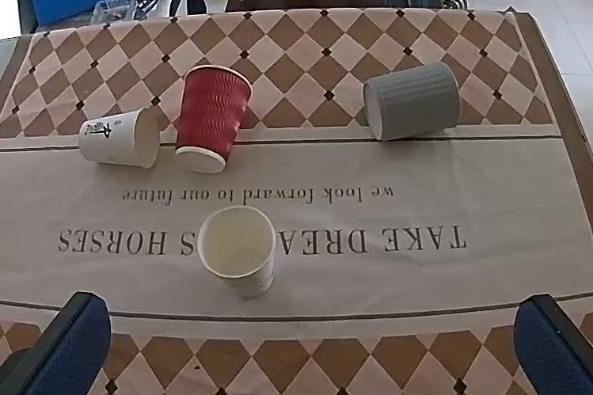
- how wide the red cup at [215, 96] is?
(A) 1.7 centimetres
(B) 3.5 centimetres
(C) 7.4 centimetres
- C
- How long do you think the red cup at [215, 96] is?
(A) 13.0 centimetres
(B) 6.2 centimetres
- A
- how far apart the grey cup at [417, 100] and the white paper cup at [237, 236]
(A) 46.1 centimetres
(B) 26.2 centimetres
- B
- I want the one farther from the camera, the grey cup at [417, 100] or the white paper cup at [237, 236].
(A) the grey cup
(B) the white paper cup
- A
